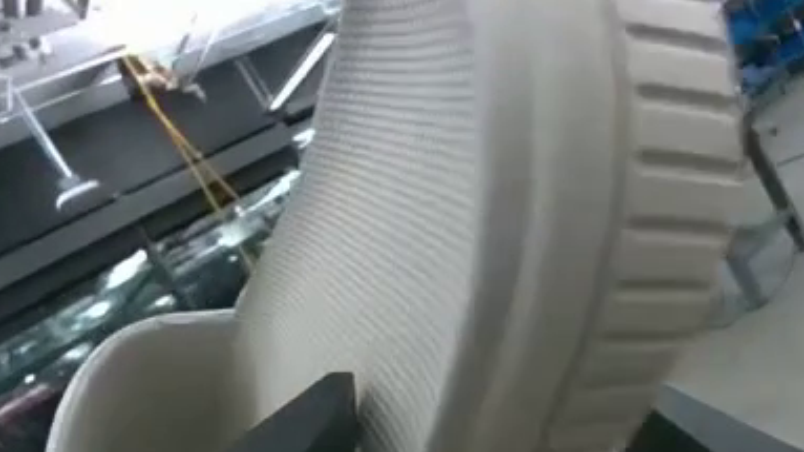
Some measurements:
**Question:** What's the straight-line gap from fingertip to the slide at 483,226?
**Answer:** 0.047m.

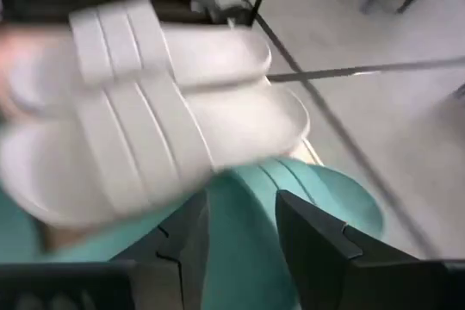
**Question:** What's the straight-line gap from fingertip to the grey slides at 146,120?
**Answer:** 0.114m.

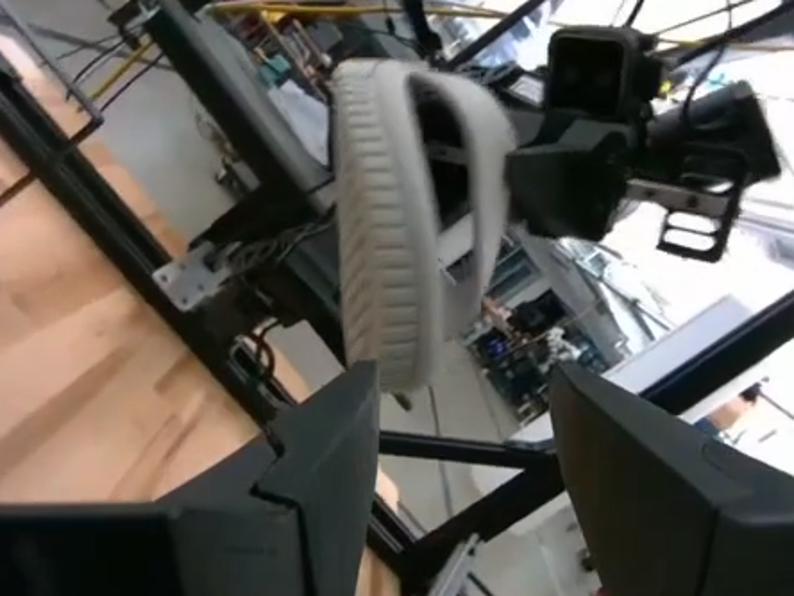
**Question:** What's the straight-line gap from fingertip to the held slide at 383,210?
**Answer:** 0.093m.

